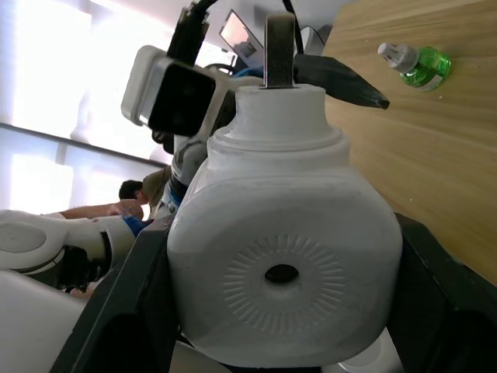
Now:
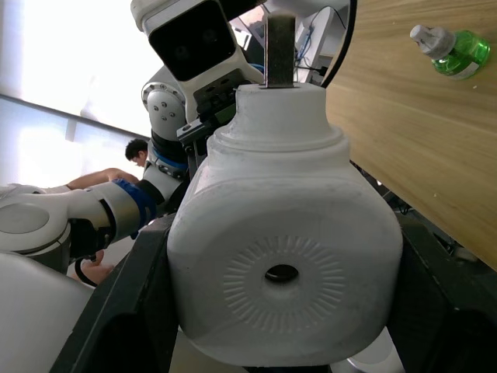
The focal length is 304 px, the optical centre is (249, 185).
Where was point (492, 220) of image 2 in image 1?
[462, 219]
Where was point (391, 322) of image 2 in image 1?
on the gripper
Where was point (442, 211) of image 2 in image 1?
[418, 214]
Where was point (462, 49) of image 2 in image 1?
[426, 63]
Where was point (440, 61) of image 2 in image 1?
[408, 74]
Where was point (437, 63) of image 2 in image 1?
[405, 76]
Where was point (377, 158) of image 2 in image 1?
[358, 167]
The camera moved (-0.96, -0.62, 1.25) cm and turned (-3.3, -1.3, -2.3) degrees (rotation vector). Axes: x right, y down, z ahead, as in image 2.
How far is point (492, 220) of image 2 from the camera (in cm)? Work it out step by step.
In image 1: (462, 219)
Lens distortion: too large to triangulate
Estimated depth ≈ 25.4 cm
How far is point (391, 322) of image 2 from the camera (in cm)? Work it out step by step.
In image 1: it moves with the camera, so can't triangulate
Estimated depth ≈ 8.1 cm
